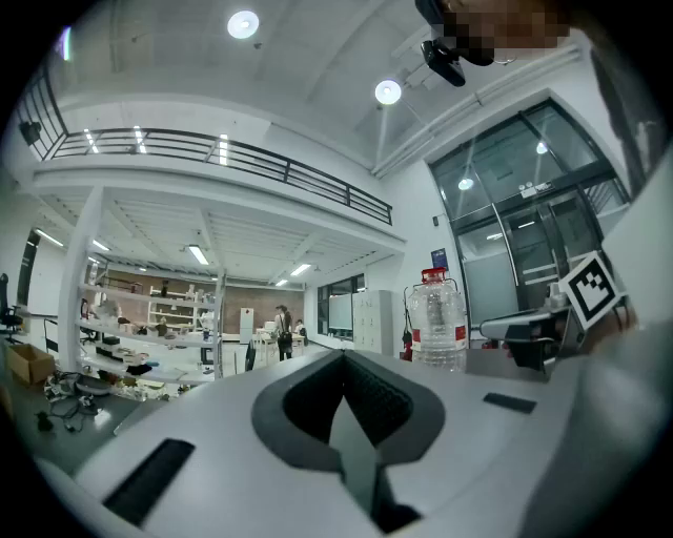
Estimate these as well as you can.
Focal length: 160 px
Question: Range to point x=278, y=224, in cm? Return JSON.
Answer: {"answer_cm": 218.5}

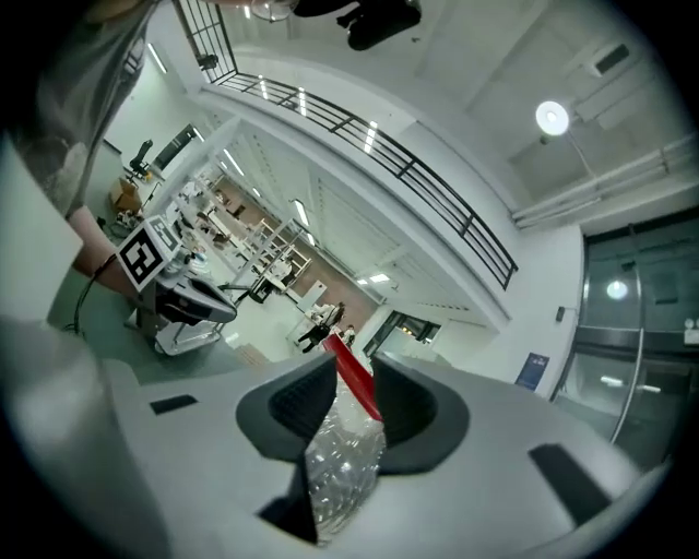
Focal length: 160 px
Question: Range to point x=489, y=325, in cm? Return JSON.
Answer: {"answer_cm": 207.5}

